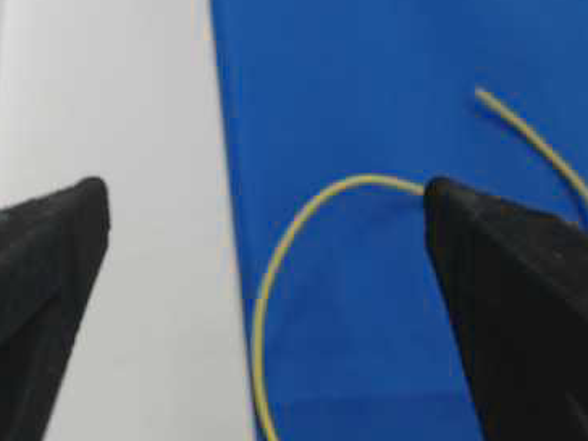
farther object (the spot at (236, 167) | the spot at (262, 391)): the spot at (236, 167)
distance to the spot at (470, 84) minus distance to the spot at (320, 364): 7.2 centimetres
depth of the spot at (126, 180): 34.7 centimetres
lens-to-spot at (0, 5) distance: 39.3 centimetres
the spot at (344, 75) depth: 38.8 centimetres
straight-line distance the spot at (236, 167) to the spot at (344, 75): 6.0 centimetres
